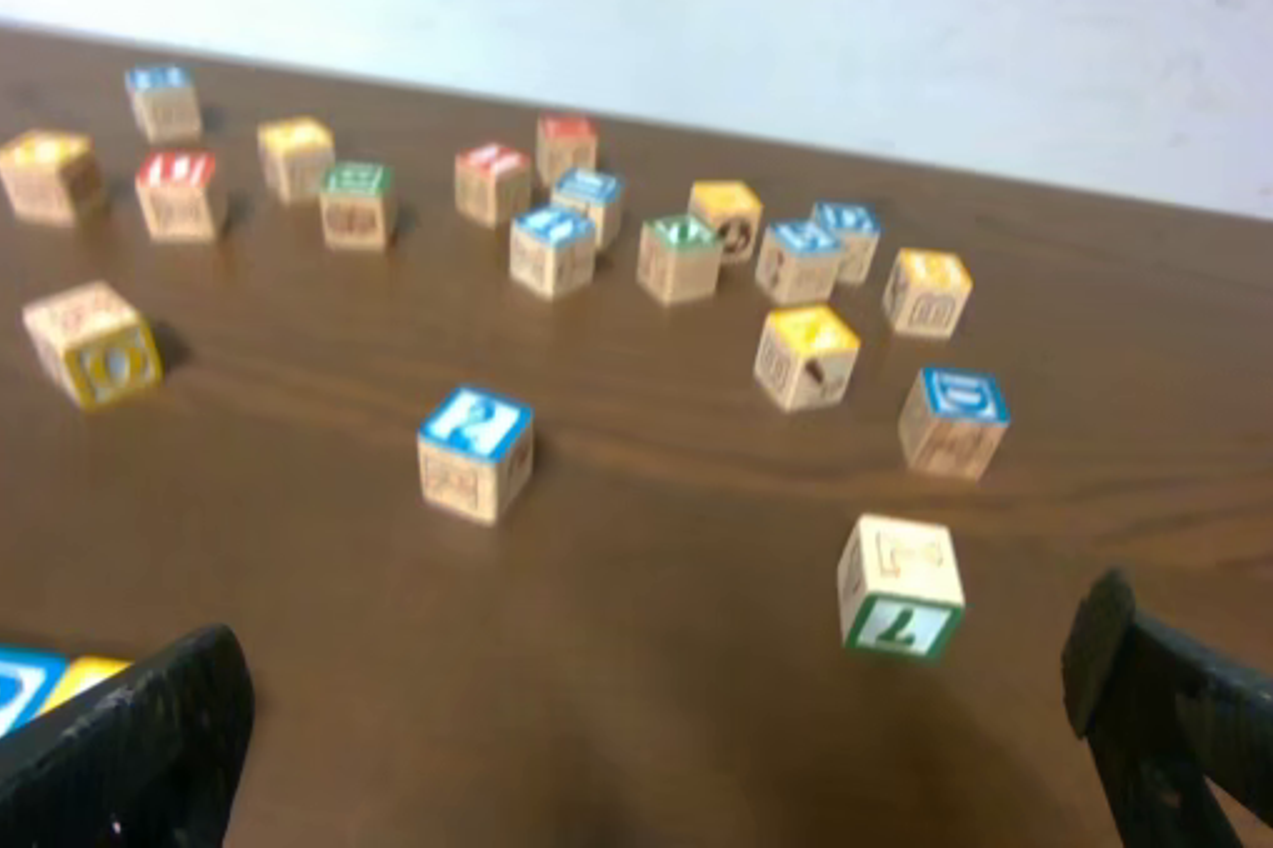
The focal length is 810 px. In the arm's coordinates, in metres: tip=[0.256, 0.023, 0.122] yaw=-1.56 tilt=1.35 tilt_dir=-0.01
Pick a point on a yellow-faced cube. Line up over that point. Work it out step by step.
Yellow-faced cube: pixel (86, 323)
Where the gripper would land: below the picture
Gap right in the picture ≈ -0.197 m
Gap up in the picture ≈ 0.190 m
Picture right, in the arm's axes = (cos(yaw), sin(yaw)) = (cos(-1.56), sin(-1.56)) = (0.011, -1.000)
Picture up, in the arm's axes = (-sin(yaw), cos(yaw)) = (1.000, 0.011)
Move = gap right · picture right + gap up · picture up = -0.197 · (0.011, -1.000) + 0.190 · (1.000, 0.011) = (0.188, 0.199) m
Goal = tip + move = (0.256, 0.023) + (0.188, 0.199) = (0.444, 0.222) m
Length of the move = √(0.188² + 0.199²) = 0.274 m
Lined up before the move (within 0.02 m)? 0.274 ≥ 0.02, so no
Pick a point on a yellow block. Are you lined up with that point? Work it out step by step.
Yellow block: pixel (814, 331)
Where the gripper would land: below the picture
Gap right in the picture ≈ 0.078 m
Gap up in the picture ≈ 0.233 m
Picture right, in the arm's axes = (cos(yaw), sin(yaw)) = (cos(-1.56), sin(-1.56)) = (0.011, -1.000)
Picture up, in the arm's axes = (-sin(yaw), cos(yaw)) = (1.000, 0.011)
Move = gap right · picture right + gap up · picture up = 0.078 · (0.011, -1.000) + 0.233 · (1.000, 0.011) = (0.234, -0.075) m
Goal = tip + move = (0.256, 0.023) + (0.234, -0.075) = (0.490, -0.052) m
Length of the move = √(0.234² + (-0.075)²) = 0.246 m
Lined up (within 0.02 m)? 0.246 ≥ 0.02, so no
